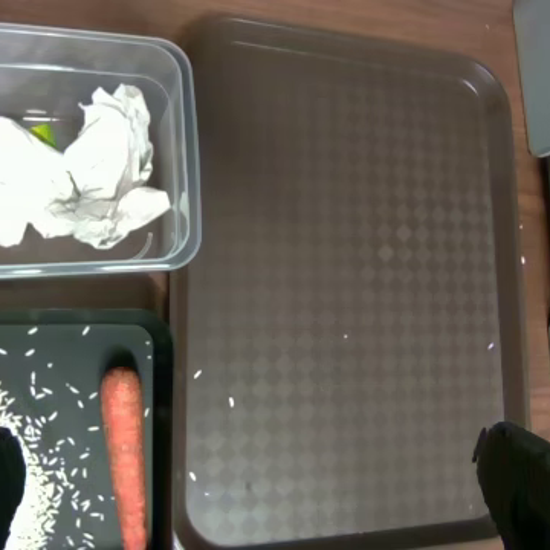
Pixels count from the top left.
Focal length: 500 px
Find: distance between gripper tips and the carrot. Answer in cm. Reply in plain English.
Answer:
About 24.2 centimetres.
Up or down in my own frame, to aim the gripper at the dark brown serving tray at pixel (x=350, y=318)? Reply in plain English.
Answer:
Shift down.
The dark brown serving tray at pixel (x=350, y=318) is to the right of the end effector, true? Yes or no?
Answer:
Yes
